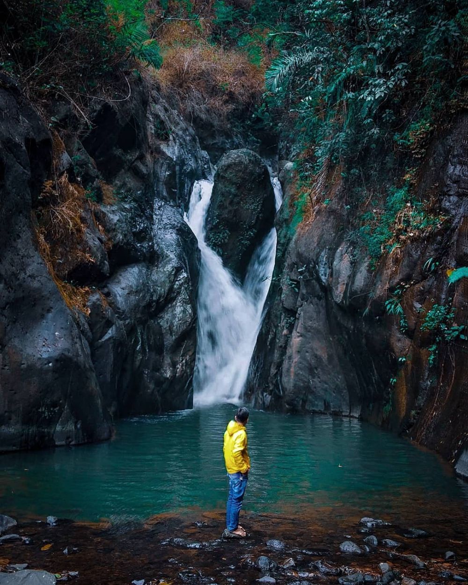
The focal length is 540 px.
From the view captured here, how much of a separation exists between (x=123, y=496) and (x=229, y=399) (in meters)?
11.6

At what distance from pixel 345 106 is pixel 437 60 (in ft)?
10.6

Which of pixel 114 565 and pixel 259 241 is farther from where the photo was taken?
pixel 259 241

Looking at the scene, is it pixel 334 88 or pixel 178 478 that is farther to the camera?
pixel 334 88

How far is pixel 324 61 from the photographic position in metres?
14.2

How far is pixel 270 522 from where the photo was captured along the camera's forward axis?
5852 millimetres

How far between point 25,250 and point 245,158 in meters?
12.9

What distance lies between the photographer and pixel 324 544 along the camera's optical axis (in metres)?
5.12

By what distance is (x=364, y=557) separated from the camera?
4.78m

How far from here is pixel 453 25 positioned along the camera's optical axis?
1084 cm

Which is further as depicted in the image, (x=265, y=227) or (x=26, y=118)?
(x=265, y=227)

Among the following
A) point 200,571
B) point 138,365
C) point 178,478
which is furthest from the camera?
point 138,365

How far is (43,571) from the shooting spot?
4074mm

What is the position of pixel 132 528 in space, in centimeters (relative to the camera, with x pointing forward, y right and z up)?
(560, -104, -243)

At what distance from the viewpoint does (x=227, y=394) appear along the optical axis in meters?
18.5

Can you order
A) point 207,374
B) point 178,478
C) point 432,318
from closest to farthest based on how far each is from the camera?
point 178,478, point 432,318, point 207,374

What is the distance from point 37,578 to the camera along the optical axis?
13.0ft

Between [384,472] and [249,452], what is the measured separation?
2.48 metres

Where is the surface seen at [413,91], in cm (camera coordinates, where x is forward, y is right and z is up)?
(1269, 419, 470)

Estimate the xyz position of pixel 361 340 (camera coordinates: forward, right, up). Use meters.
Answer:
(12.89, 3.01, -1.14)

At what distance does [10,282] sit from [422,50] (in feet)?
32.6

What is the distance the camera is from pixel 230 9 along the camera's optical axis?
29.9m

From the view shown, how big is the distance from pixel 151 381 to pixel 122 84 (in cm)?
874
